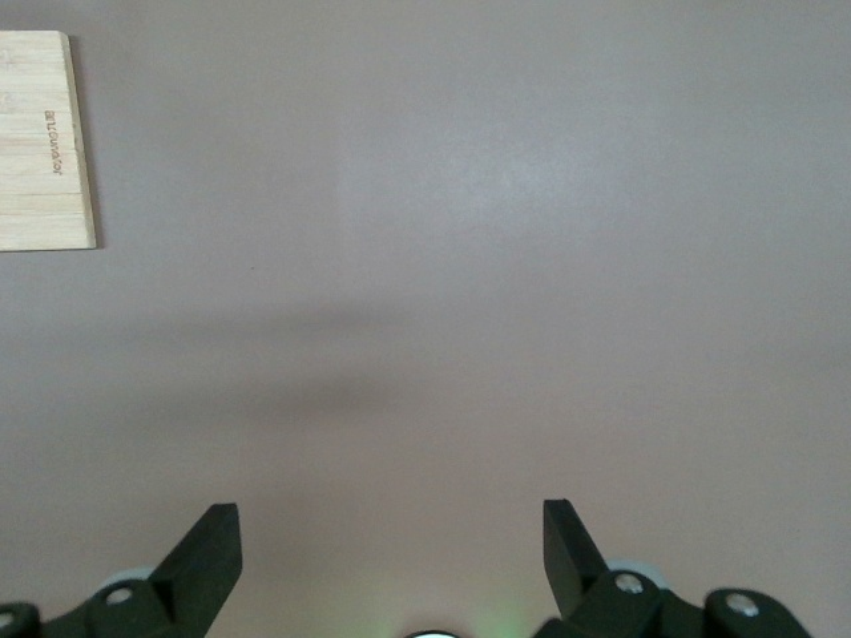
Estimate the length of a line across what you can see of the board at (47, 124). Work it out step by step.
True size ≈ 24.0 cm
Edge pixels: (47, 31), (47, 249)
Apparent size = 249 − 31 = 218 px
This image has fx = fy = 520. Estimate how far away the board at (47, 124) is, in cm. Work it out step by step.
Depth = focal length × true size ÷ apparent size = 520 × 24.0 ÷ 218 = 57.2 cm
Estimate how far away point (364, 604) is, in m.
0.71
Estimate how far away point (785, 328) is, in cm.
65.4
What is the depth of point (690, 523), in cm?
69.6
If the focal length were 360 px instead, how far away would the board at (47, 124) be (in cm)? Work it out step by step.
Depth = focal length × true size ÷ apparent size = 360 × 24.0 ÷ 218 = 39.6 cm
